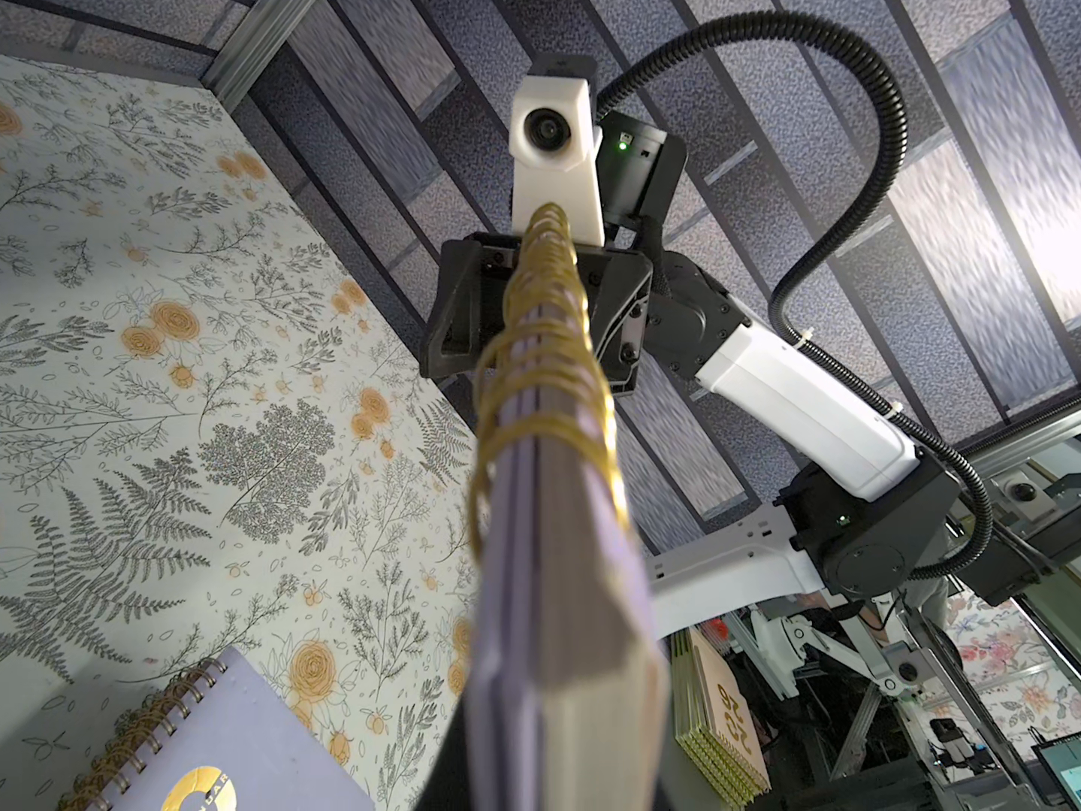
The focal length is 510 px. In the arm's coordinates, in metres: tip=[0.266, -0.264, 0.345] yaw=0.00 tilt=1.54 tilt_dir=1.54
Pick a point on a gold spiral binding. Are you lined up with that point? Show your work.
Gold spiral binding: at (138, 724)
Spot straight below the gripper: below the image
Gap right in the image ≈ 0.007 m
Gap up in the image ≈ 0.090 m
Image right, in the arm's axes = (cos(yaw), sin(yaw)) = (cos(0.00), sin(0.00)) = (1.000, 0.000)
Image up, in the arm's axes = (-sin(yaw), cos(yaw)) = (0.000, 1.000)
Move = gap right * image right + gap up * image up = 0.007 * (1.000, 0.000) + 0.090 * (0.000, 1.000) = (0.007, 0.090) m
Goal = tip + move = (0.266, -0.264) + (0.007, 0.090) = (0.273, -0.174) m
Distance to move = sqrt(0.007^2 + 0.090^2) = 0.090 m
Lined up (within 0.02 m)? 0.090 >= 0.02, so no
